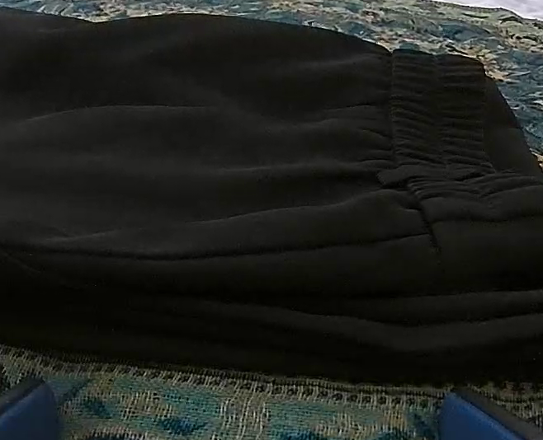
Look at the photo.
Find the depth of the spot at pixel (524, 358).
Depth: 15.3 cm.

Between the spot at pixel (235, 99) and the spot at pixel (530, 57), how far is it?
That's roughly 34.8 cm.

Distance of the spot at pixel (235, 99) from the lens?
The depth is 25.9 cm.

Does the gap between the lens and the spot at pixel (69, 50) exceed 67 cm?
no

